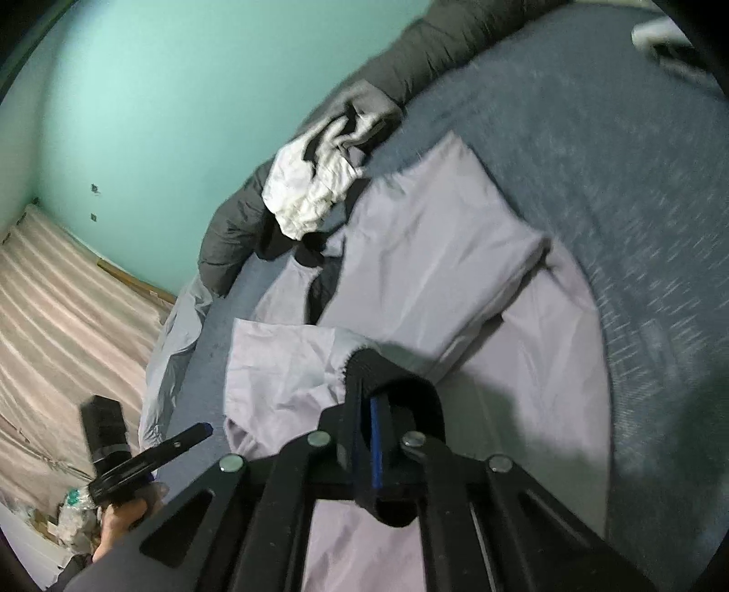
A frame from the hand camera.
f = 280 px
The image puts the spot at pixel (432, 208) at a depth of 27.1 cm.
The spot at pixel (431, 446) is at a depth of 7.5 cm.
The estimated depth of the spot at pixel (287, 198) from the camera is 66.3 cm.
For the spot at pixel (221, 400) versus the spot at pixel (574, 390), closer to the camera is the spot at pixel (574, 390).
